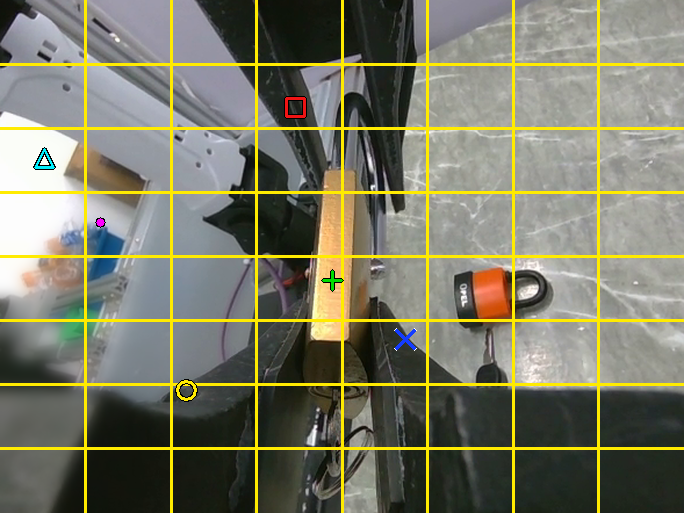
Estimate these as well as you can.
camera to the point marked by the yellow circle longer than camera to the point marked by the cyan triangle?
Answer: no
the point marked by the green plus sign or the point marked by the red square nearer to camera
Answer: the point marked by the green plus sign
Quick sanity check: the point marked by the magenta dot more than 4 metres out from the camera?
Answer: no
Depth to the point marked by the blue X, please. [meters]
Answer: 0.105 metres
